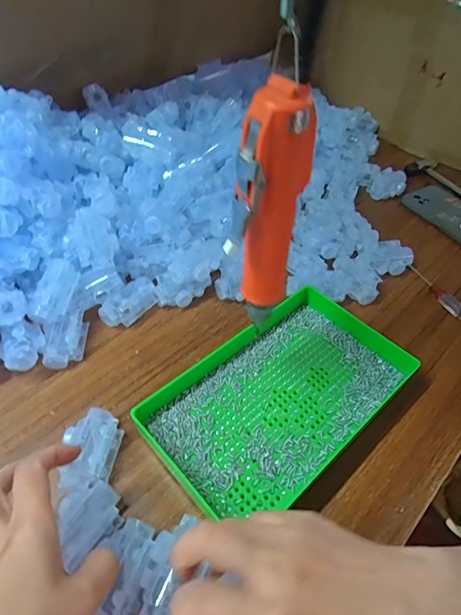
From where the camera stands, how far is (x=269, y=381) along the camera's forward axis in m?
0.409

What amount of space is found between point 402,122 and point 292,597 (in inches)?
30.58

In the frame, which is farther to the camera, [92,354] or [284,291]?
[284,291]

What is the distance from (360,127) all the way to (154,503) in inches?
27.32

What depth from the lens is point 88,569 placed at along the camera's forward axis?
0.228m

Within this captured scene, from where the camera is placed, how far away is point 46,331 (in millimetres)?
433

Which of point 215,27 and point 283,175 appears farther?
point 215,27

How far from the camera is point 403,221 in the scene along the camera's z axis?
62.3 cm

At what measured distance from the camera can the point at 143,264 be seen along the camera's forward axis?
0.488 meters

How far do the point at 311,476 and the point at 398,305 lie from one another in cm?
24.4

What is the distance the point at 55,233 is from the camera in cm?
45.7

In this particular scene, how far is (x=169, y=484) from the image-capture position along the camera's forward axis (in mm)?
348

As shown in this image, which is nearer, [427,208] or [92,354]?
[92,354]

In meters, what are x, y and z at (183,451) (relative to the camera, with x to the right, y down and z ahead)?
(-0.042, 0.128, 0.359)

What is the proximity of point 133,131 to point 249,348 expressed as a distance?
1.145 feet

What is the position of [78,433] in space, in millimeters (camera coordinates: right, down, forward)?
(-134, 112, 357)

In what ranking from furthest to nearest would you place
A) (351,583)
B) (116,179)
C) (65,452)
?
(116,179) > (65,452) > (351,583)

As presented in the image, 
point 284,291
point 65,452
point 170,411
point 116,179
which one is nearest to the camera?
point 65,452

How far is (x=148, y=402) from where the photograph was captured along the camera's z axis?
1.202ft

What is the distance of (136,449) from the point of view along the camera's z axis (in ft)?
1.217

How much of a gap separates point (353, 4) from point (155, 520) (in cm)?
80.3

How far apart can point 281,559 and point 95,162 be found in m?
0.492

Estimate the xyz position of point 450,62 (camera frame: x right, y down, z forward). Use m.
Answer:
(0.380, -0.422, 0.696)
